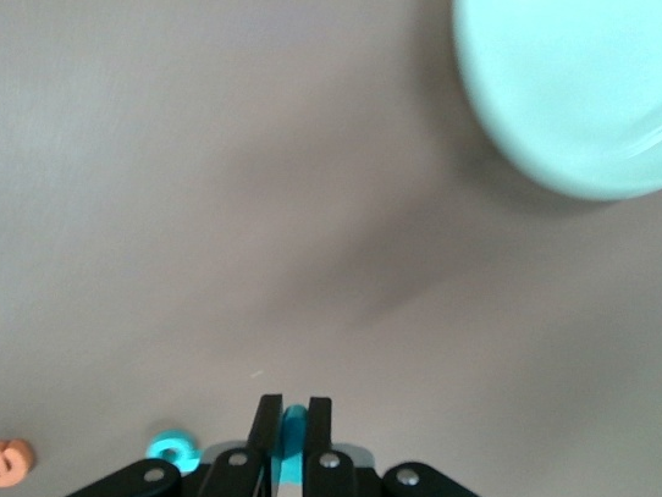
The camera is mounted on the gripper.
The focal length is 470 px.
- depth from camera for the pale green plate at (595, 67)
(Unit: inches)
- 10.1 in
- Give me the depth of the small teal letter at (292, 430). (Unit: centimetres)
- 14.6 cm
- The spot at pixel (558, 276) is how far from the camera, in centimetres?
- 29.3 cm
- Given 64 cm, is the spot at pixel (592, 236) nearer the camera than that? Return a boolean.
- True
